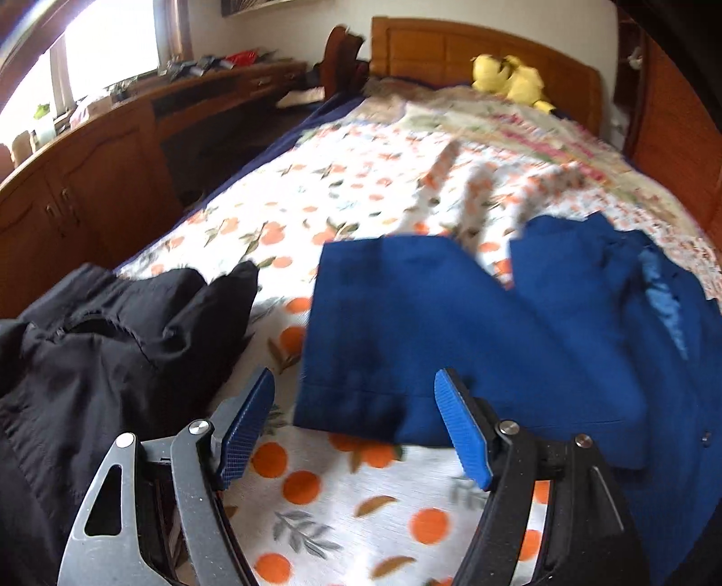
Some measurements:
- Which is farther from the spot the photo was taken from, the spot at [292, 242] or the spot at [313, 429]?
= spot at [292, 242]
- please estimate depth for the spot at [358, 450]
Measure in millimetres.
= 127
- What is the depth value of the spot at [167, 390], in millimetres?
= 102
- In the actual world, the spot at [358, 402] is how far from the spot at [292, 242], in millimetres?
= 167
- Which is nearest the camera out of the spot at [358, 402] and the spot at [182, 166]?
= spot at [358, 402]
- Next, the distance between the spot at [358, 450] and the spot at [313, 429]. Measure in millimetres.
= 25
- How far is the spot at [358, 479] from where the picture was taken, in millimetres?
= 118
